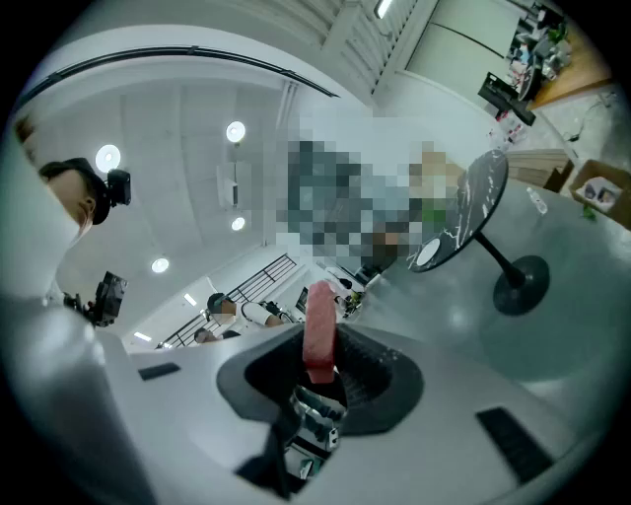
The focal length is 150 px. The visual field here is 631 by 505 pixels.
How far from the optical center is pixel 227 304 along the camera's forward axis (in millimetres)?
1179

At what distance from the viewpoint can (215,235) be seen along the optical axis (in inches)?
185.19

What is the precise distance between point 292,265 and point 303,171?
11.830 feet

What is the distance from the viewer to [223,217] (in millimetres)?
4600

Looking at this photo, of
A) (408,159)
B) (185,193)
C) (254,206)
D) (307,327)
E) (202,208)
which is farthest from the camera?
(254,206)

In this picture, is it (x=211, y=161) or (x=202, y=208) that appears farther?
(x=202, y=208)

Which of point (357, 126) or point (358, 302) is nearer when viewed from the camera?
point (357, 126)

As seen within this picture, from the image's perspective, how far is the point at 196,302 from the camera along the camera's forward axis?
436.0cm

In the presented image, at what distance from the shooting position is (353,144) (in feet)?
10.215

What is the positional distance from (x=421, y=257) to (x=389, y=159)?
321.3cm

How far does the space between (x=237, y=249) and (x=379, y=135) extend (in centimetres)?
613.6

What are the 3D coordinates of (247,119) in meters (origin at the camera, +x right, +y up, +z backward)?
(-1.948, 3.596, -3.068)

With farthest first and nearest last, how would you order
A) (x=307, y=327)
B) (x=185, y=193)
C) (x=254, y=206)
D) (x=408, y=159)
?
(x=254, y=206), (x=185, y=193), (x=408, y=159), (x=307, y=327)

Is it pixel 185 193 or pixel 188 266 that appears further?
pixel 188 266

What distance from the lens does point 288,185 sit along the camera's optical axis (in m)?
5.085

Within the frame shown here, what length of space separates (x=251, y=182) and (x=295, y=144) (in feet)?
6.277

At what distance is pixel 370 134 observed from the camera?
2.774 metres

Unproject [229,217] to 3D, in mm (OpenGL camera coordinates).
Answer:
(-3188, 1192, -4763)

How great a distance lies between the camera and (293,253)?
635.7 centimetres

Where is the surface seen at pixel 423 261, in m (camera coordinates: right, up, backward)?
(0.485, -0.050, -0.611)

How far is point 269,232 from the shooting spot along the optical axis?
245.79 inches

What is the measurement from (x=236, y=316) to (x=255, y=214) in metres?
5.067

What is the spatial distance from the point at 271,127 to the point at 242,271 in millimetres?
5090
